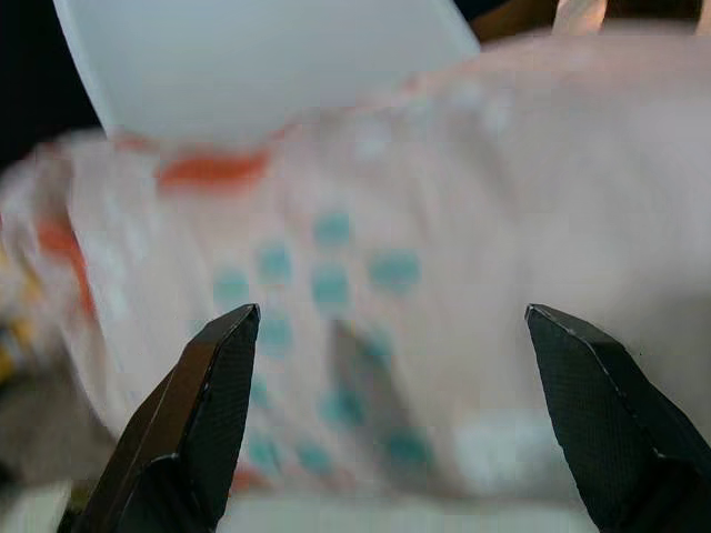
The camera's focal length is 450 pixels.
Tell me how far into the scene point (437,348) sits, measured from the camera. It's roughly 0.146 meters from the lens.
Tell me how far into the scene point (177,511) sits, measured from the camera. It's roughly 0.070 meters from the lens.
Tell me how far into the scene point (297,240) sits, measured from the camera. It's roughly 0.160 meters from the lens.
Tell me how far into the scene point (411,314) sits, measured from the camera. It's roughly 0.148 meters from the lens.
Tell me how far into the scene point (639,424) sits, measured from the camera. It's roughly 0.072 meters from the lens.
